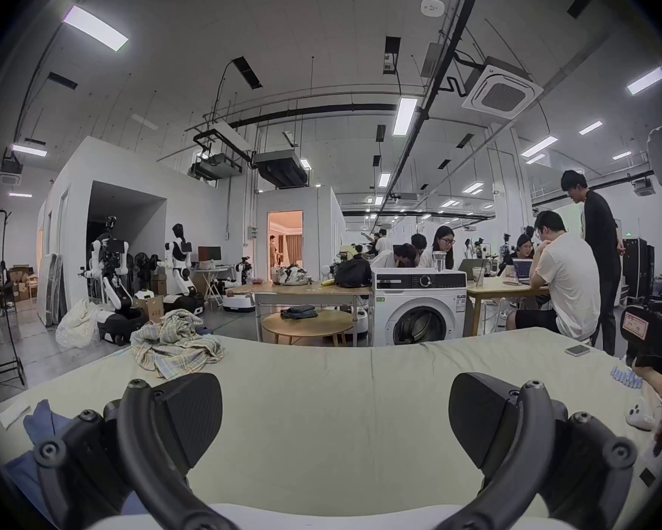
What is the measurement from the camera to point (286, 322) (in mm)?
1699

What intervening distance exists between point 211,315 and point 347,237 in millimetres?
6019

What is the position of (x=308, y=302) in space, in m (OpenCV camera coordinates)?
(-0.151, 0.251, 1.422)

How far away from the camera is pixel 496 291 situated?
1066 mm

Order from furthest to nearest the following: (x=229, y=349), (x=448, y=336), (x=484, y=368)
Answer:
1. (x=448, y=336)
2. (x=229, y=349)
3. (x=484, y=368)

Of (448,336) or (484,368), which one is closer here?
(484,368)

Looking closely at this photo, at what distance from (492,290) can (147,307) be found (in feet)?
11.495

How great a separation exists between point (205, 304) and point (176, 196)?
8.574ft

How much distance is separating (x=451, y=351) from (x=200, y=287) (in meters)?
4.677

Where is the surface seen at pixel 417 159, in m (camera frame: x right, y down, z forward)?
(3.483, -4.289, 7.648)

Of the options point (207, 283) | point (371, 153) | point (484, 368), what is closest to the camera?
point (484, 368)

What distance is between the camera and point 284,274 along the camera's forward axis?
5.216 ft

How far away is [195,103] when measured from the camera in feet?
12.847

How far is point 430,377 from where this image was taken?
0.545 metres

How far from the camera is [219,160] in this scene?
452.5cm

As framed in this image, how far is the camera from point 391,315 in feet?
3.947

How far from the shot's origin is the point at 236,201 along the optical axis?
5688 mm

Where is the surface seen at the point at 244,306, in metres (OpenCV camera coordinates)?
(-1.501, 0.703, 3.472)

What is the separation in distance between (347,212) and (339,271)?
23.316ft

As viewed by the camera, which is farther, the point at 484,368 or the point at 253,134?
the point at 253,134

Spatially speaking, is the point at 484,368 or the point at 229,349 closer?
the point at 484,368

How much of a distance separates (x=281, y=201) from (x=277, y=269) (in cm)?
516.4

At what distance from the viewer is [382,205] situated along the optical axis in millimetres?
8028
